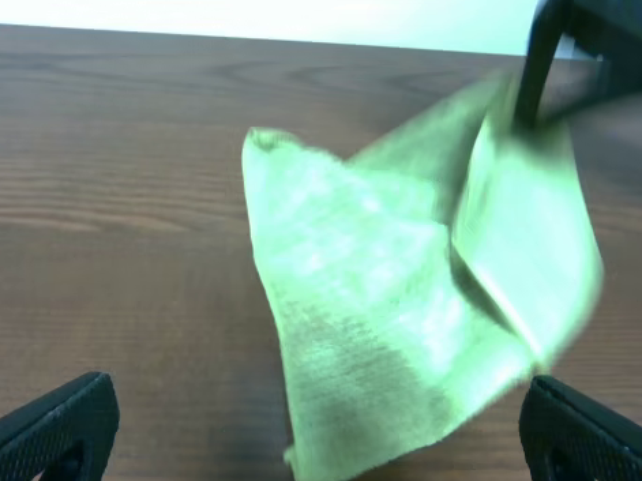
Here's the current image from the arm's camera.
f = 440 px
Pixel 139,123 is how far from the camera?
=> 16 inches
depth of pixel 420,309
=> 10 inches
Say how far pixel 420,309 is from pixel 89,190.
=> 10 inches
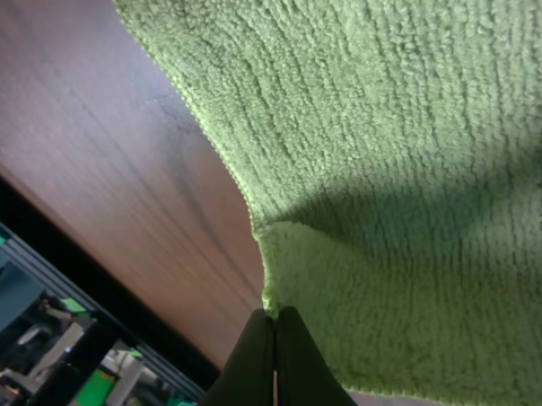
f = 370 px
Pixel 6,288 is how far from the camera?
=> 56 inches
depth of pixel 373,328
=> 5 inches
Say how far pixel 6,288 is from pixel 229,239.
=> 65 inches
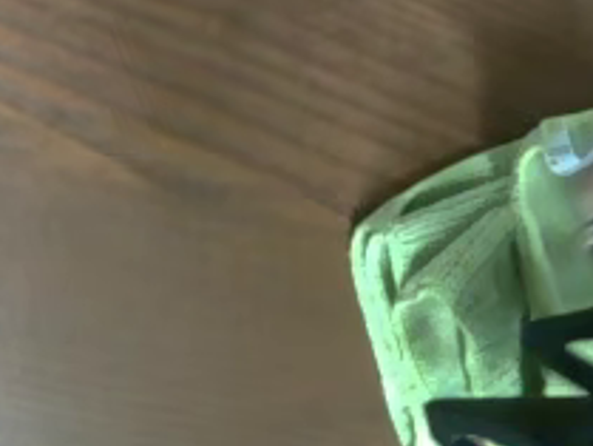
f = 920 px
Pixel 529,407 is how far from the camera?
=> 10 inches
depth of pixel 26,328
=> 13 inches
Say how far pixel 279,276 is from pixel 574,95.
=> 6 inches
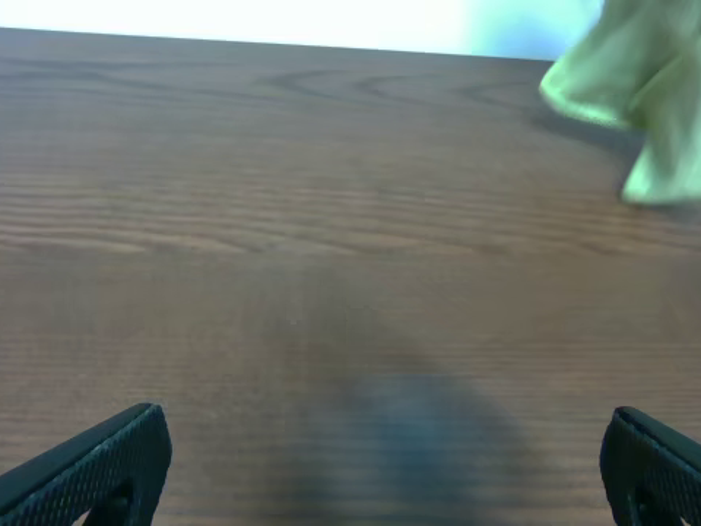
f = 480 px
Pixel 653,398 is how far from the camera?
=> 10 inches
depth of pixel 462,66
=> 22 inches
Say how far pixel 384,89 is from pixel 393,130.
=> 3 inches
